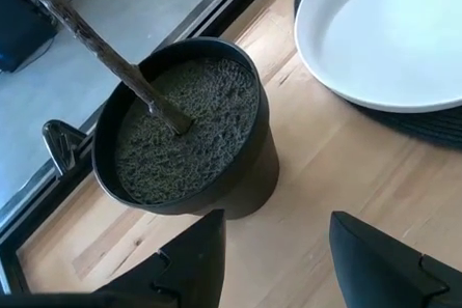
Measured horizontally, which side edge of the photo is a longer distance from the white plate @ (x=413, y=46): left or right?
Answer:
left
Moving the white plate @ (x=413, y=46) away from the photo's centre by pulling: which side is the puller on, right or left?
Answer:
right
